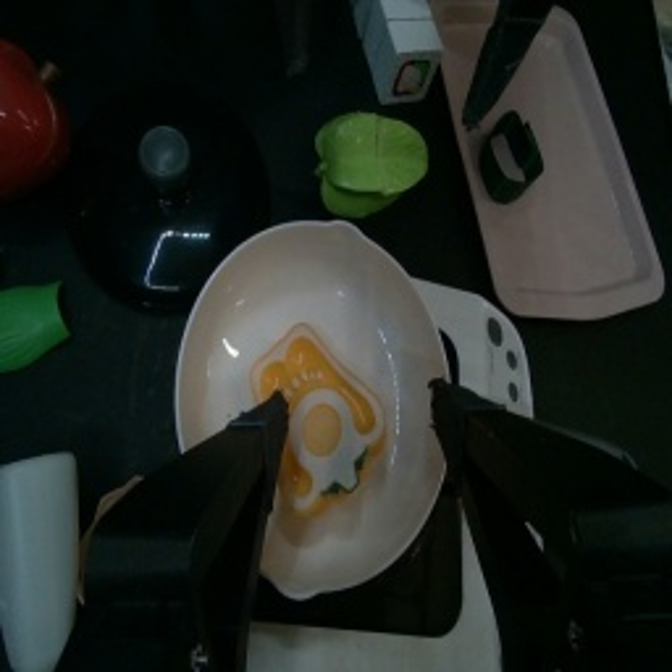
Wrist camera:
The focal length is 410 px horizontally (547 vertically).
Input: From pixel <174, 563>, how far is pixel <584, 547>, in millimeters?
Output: 70 millimetres
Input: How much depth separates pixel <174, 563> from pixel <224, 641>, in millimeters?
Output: 28 millimetres
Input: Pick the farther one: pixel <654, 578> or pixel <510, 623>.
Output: pixel <510, 623>
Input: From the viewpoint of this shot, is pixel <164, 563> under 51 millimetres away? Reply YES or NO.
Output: NO
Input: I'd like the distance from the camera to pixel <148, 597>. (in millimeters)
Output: 70 millimetres
